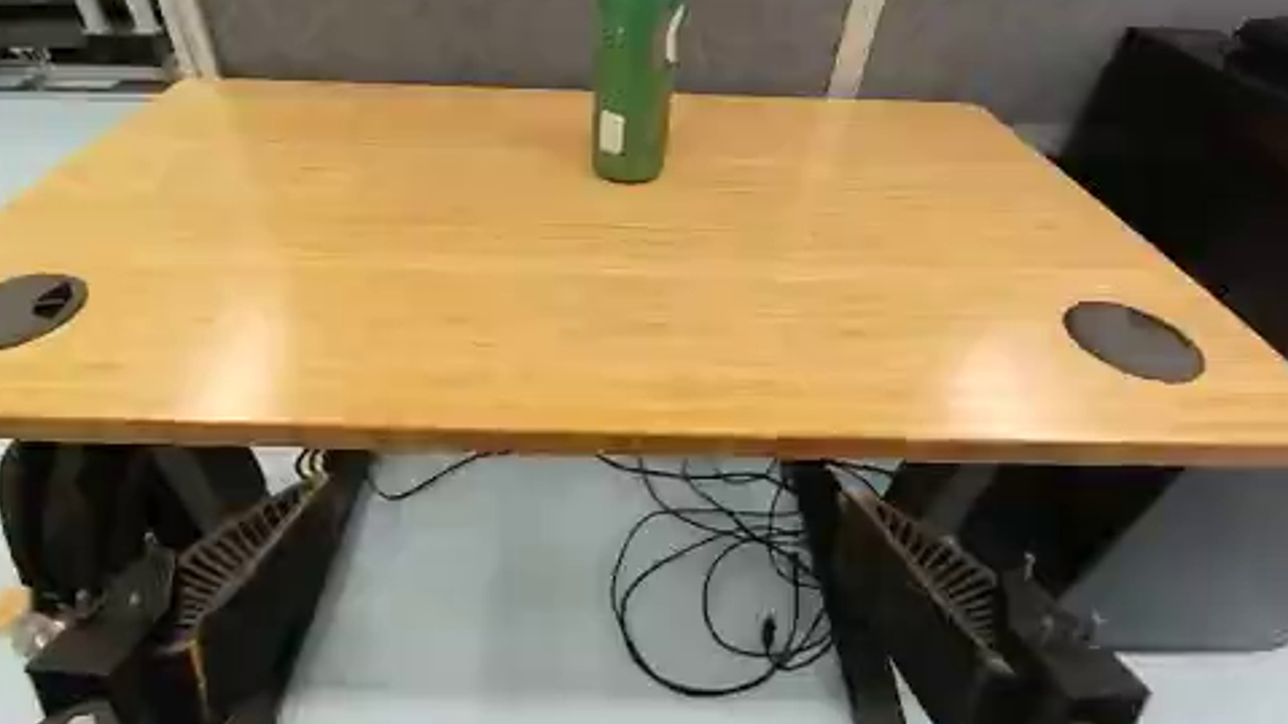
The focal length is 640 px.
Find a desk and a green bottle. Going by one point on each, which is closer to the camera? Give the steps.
Desk: at (509, 289), depth ~ 49.8 cm
Green bottle: at (635, 76), depth ~ 56.5 cm
Compare the depths: 49.8 < 56.5
Closer to the camera: desk
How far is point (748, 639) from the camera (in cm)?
92.3
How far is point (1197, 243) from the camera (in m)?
0.689
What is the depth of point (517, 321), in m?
0.466
